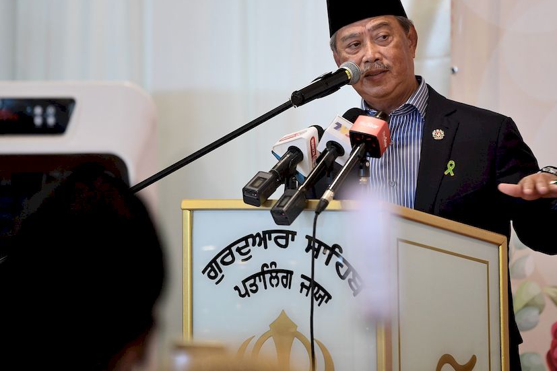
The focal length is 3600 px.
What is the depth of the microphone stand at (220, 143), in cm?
743.0
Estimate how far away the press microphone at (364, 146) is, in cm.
734.2
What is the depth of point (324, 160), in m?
7.323
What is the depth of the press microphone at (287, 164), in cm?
734.8
